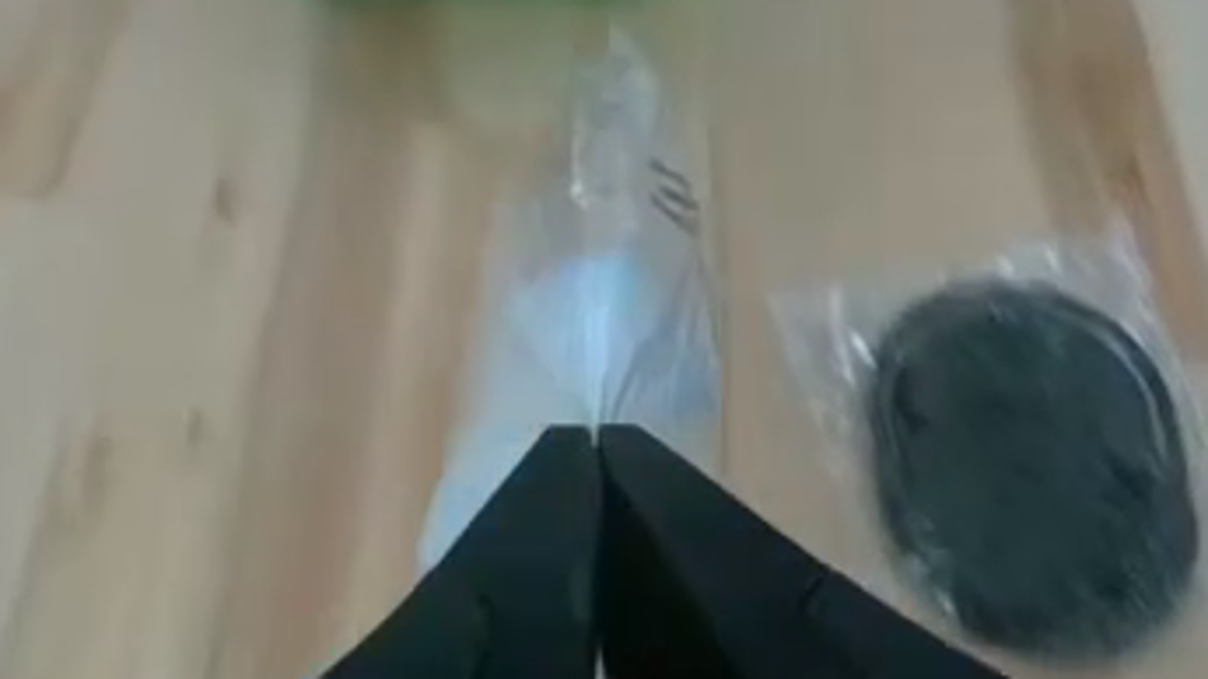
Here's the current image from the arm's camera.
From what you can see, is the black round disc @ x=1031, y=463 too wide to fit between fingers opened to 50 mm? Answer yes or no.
Yes.
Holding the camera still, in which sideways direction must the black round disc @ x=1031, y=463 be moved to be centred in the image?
left
